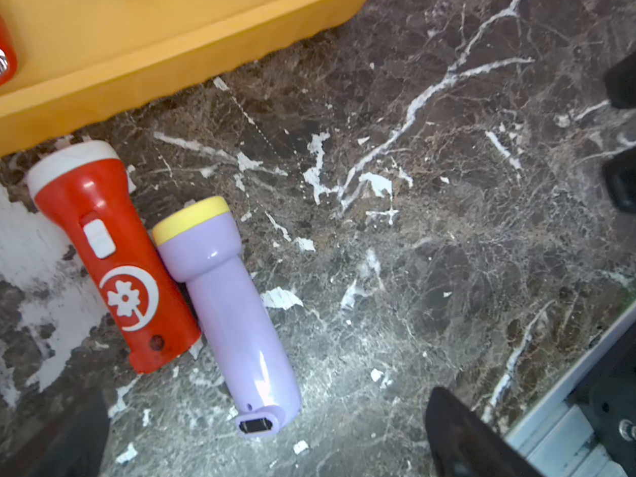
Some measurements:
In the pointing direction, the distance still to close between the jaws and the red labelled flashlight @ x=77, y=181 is 9.6cm.
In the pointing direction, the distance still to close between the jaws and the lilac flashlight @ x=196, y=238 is 8.9cm.
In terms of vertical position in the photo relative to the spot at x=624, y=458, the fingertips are further up.
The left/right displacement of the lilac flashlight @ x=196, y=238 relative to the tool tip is 3.7cm left.
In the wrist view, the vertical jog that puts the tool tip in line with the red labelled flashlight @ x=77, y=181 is 2.3cm up.
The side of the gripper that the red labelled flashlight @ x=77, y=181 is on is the left.
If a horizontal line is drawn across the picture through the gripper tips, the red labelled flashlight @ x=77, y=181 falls above it.
